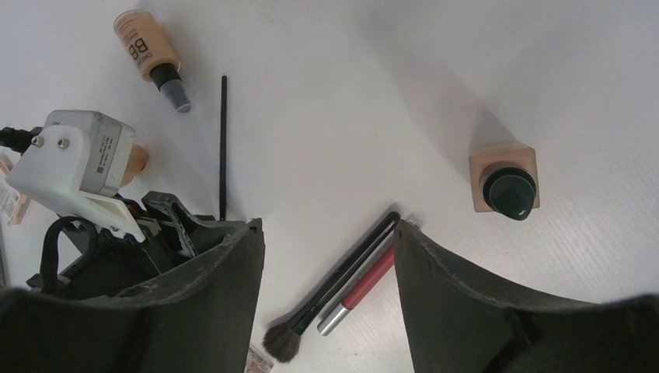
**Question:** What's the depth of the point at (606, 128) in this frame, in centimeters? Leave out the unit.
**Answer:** 20.4

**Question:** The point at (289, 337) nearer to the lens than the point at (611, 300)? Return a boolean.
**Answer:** false

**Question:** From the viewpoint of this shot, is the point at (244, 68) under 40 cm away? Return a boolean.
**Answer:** true

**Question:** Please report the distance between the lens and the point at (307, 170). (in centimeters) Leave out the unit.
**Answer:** 28.6

